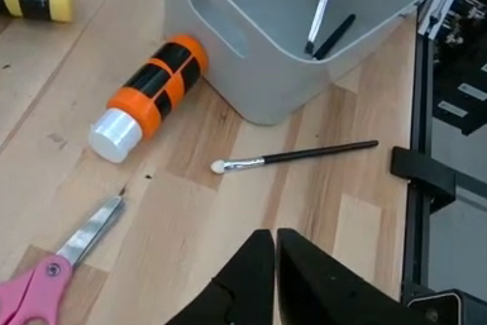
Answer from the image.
Suppose the robot is aiming for the pink scissors but is positioned above the orange bottle seen at (147, 98) by mistake. To fix this, should it move right or left?
left
In a top-to-bottom list of what's in the photo, would the pink scissors be placed after the orange bottle seen at (147, 98)?
yes
When a scanner sweeps this picture from top to bottom, does it reach the pink scissors later than the orange bottle seen at (147, 98)?
yes
Measuring how far the orange bottle seen at (147, 98) is from the pink scissors, with the tape's end hooked on the orange bottle seen at (147, 98), which way does the tape run across the photo: right or left?
left
